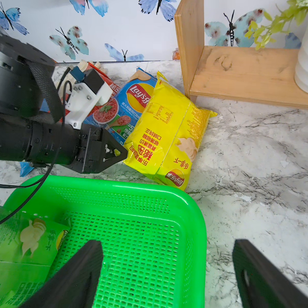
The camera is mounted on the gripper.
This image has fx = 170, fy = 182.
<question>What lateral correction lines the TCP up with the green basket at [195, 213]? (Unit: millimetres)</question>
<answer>Best guess: 45 millimetres right.</answer>
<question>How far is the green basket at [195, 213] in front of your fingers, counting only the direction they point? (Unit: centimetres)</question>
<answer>About 13 centimetres along the axis.</answer>
